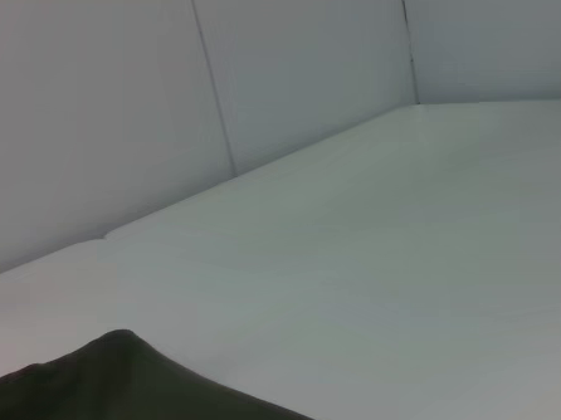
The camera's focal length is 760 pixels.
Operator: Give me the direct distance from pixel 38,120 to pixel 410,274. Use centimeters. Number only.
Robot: 49.0
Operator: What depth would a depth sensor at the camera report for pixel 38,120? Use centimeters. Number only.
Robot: 87.3
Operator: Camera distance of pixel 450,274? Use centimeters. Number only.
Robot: 57.4
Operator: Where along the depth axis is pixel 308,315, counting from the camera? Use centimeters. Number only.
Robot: 56.1
